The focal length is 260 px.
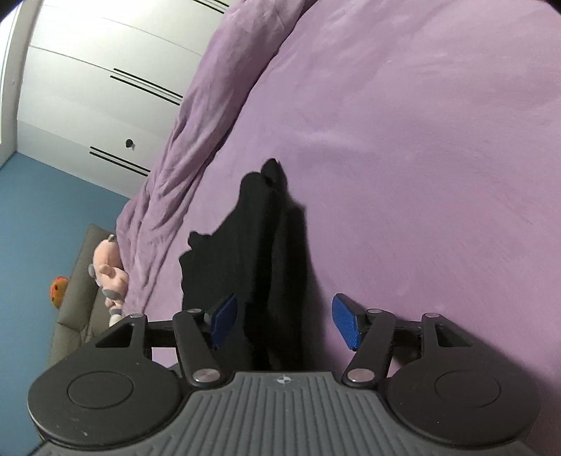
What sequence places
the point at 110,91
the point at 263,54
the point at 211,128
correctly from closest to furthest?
1. the point at 263,54
2. the point at 211,128
3. the point at 110,91

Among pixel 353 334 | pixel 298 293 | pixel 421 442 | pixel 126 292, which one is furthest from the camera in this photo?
pixel 126 292

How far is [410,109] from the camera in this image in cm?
12.8

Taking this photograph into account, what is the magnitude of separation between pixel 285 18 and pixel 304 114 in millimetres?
460

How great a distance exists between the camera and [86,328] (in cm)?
126.8

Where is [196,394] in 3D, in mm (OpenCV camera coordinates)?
(-19, 35, 48)

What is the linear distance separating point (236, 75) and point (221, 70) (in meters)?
0.042

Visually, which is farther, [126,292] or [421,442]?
[126,292]

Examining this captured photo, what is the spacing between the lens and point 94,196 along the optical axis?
2061 mm

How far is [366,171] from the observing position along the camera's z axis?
14.8cm

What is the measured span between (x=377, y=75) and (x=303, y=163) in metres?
0.098

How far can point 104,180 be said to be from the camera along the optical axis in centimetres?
209.2

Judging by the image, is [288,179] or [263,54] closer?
[288,179]

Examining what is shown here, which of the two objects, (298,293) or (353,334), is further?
(298,293)

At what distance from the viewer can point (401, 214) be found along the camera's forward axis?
0.119 meters

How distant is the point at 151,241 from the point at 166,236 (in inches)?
3.64

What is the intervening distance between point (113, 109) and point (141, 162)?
23.13 inches

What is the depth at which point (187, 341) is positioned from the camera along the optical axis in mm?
71

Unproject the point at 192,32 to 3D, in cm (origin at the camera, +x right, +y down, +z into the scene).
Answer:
(-62.4, -141.4, 131.1)

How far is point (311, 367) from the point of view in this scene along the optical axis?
0.134 meters

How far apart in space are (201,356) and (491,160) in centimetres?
12.9

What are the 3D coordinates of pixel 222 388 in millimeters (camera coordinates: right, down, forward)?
(-14, 34, 51)

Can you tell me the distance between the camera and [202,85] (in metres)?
0.567
